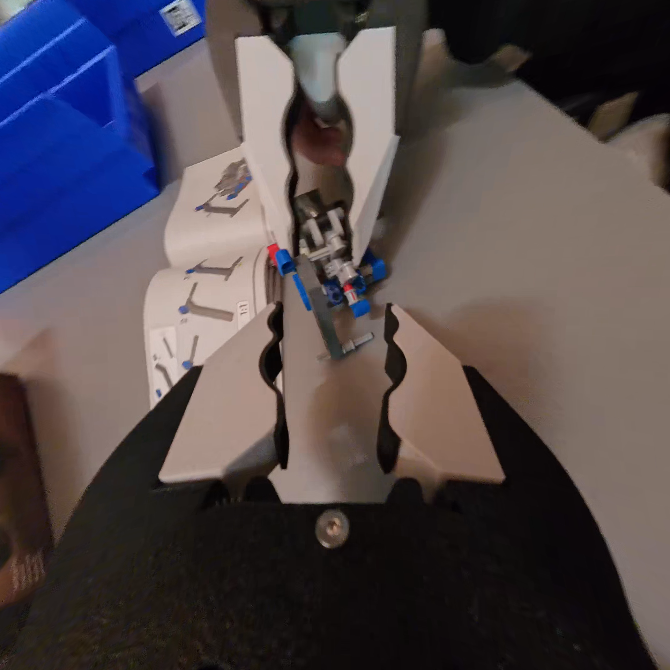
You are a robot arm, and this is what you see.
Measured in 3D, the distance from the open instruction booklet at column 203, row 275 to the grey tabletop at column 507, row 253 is 210 mm.
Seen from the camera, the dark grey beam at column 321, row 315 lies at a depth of 155 mm.
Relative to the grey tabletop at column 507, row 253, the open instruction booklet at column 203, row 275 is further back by 37 mm.
